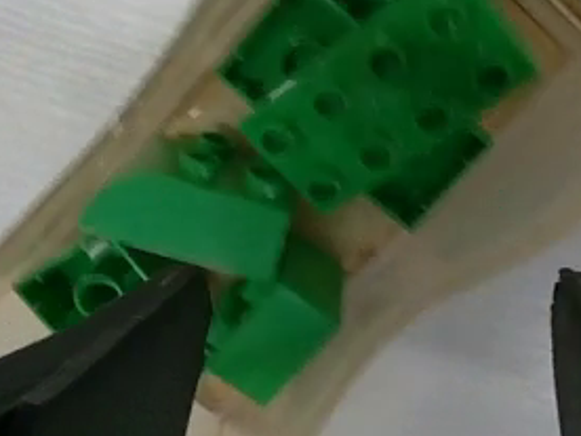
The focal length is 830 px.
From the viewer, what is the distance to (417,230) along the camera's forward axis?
0.741ft

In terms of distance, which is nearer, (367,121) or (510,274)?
(367,121)

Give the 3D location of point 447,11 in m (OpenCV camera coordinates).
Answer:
(0.034, -0.045, 0.175)

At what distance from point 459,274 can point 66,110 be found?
115mm

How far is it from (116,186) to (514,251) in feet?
0.348

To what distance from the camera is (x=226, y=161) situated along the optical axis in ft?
0.681

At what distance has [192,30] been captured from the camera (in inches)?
8.45

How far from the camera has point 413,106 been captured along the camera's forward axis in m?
0.183

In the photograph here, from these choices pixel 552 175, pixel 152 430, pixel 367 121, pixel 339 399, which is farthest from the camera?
pixel 339 399

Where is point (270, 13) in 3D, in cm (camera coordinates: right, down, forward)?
(-0.4, -4.8, 19.4)

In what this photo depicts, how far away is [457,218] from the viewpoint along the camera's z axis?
0.731 ft

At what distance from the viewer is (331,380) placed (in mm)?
246

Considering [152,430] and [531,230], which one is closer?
[152,430]

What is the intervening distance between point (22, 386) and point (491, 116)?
0.149m

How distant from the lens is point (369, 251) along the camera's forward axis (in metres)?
0.229

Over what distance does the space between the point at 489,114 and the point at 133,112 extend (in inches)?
3.69

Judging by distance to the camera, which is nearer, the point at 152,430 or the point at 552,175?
the point at 152,430

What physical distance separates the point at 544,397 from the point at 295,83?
0.405 ft

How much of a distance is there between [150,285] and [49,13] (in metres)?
0.111

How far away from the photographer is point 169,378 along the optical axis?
13.3cm

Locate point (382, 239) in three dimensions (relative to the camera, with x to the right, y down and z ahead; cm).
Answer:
(2.6, 0.6, 22.7)

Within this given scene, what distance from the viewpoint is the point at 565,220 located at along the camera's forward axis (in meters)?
0.219

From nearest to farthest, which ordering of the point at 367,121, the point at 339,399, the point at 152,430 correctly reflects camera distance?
1. the point at 152,430
2. the point at 367,121
3. the point at 339,399
